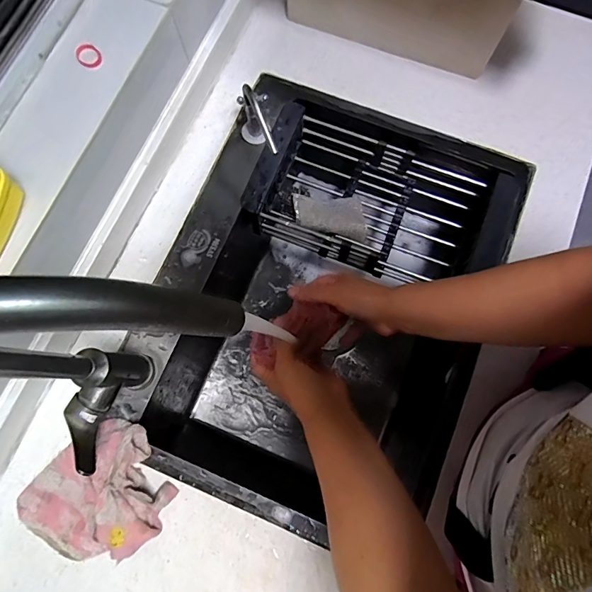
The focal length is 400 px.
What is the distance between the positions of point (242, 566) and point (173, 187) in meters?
0.517

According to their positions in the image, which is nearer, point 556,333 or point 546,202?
point 556,333

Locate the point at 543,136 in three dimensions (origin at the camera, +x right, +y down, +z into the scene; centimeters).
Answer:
(38.8, -25.1, 63.4)

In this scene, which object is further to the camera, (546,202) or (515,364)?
(546,202)

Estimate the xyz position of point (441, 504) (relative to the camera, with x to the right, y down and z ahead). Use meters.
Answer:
(0.173, 0.248, 0.481)

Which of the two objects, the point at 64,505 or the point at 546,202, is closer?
the point at 64,505

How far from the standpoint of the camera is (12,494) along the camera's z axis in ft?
1.667

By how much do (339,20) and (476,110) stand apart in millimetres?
258

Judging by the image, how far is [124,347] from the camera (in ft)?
1.806

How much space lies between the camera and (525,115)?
0.642 meters

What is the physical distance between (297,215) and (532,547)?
1.692 feet

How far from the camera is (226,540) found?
0.487 metres

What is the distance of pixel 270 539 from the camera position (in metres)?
0.487

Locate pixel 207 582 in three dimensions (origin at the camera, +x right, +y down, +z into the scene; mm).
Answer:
(-104, 338, 477)

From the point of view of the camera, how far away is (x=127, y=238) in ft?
1.932

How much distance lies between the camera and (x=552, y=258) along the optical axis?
1.220 ft

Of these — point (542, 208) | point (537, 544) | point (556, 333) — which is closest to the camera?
point (537, 544)

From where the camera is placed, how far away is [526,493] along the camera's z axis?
25.3cm

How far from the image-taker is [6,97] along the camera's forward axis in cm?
47.0

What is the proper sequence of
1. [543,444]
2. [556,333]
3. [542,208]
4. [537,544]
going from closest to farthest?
[537,544] → [543,444] → [556,333] → [542,208]

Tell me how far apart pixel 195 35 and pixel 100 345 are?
1.480ft

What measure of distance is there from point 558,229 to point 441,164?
197 mm

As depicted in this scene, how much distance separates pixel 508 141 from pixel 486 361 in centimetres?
34.9
